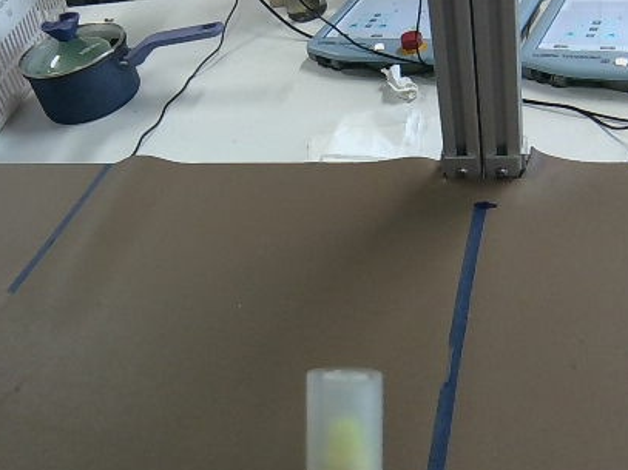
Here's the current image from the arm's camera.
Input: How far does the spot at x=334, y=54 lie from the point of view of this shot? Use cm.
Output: Approximately 101.3 cm.
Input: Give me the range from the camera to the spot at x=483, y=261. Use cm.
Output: Approximately 54.5 cm.
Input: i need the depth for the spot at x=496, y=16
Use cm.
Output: Approximately 51.3 cm.
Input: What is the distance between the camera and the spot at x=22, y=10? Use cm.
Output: Approximately 116.0 cm.
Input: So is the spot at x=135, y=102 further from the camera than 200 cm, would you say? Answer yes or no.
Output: No.
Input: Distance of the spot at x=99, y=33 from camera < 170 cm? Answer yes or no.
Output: Yes.
